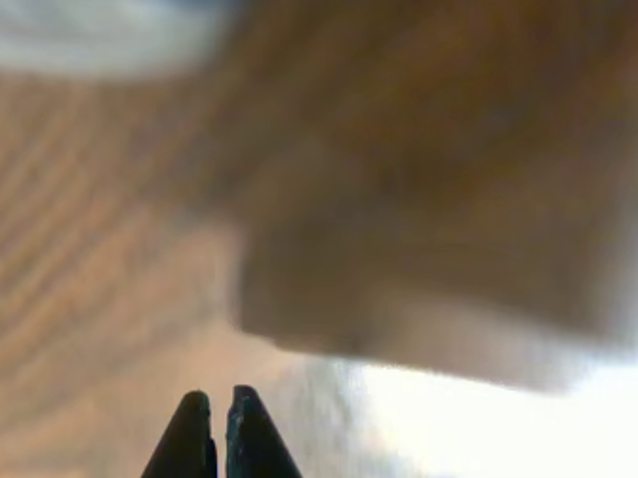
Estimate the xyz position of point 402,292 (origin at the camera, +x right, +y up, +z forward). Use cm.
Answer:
(1.2, -0.8, 9.9)

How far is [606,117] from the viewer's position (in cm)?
8.1

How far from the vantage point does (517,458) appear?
0.10 metres

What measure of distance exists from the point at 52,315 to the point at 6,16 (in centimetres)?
6.1

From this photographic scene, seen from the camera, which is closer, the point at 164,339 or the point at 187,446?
the point at 187,446

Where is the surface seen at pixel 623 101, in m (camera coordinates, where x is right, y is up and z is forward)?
(0.036, 0.016, 0.080)

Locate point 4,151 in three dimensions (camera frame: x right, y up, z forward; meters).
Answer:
(-0.060, 0.017, 0.109)

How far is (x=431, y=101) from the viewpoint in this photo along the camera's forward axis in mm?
86

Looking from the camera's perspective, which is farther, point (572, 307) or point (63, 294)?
point (63, 294)

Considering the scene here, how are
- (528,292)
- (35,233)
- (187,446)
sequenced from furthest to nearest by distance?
(35,233) → (528,292) → (187,446)

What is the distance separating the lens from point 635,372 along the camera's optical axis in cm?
9.4

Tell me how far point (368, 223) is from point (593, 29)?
0.04m

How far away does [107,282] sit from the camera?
115mm

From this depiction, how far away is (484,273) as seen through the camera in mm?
94

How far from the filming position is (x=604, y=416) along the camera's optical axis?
9.8cm

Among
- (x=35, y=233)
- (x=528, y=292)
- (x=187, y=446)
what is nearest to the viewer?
(x=187, y=446)

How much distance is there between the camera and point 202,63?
3.62 inches

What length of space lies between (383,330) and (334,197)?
0.02 m

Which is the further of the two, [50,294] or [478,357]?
[50,294]

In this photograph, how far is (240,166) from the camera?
97mm

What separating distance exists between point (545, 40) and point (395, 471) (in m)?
0.07

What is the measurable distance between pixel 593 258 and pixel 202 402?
0.06m

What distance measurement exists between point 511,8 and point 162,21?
0.05m
